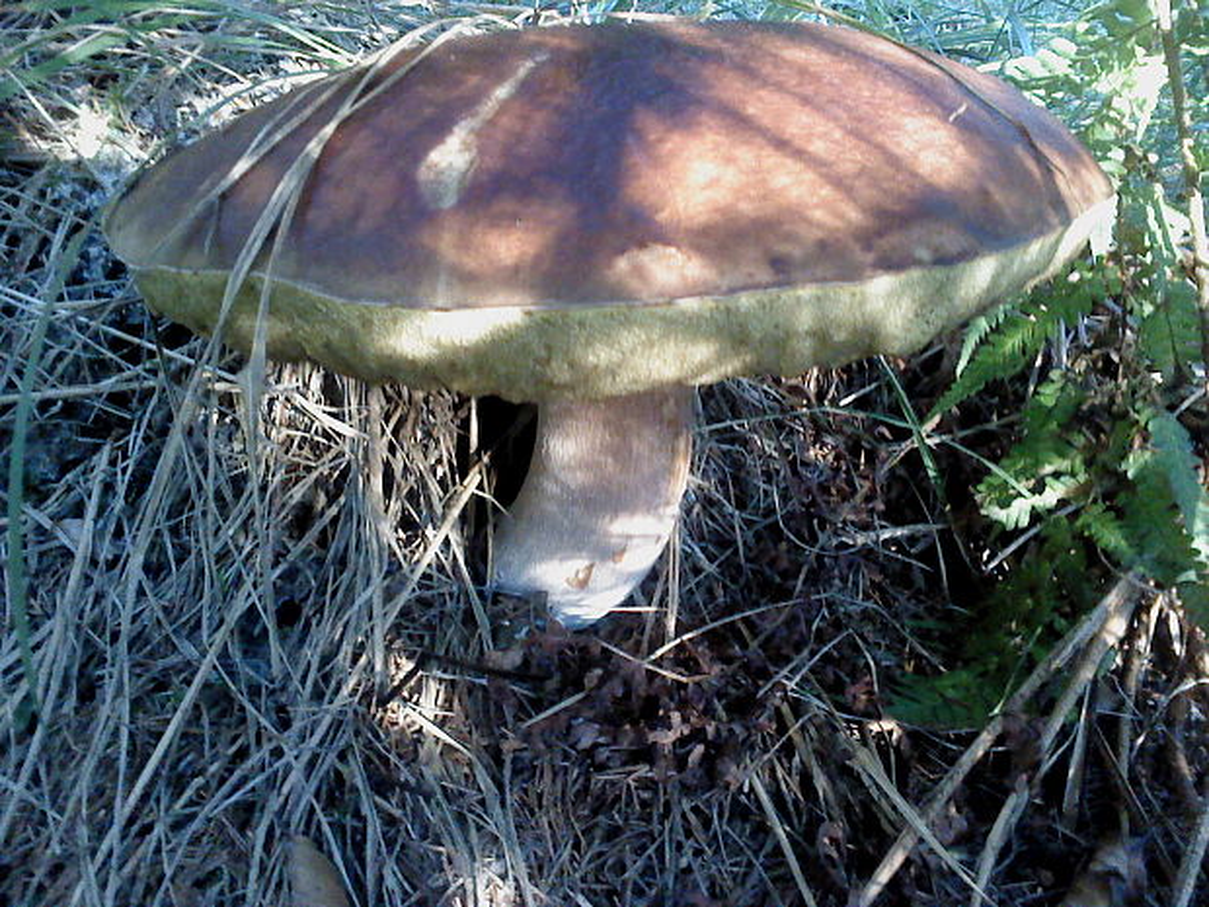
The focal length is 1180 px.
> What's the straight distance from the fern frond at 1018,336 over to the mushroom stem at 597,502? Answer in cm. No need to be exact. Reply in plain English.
About 12cm, straight-line.
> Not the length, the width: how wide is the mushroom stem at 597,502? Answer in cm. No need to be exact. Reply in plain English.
It's about 4cm across.
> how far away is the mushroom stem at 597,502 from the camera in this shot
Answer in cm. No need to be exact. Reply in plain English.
The mushroom stem at 597,502 sits about 32cm away.
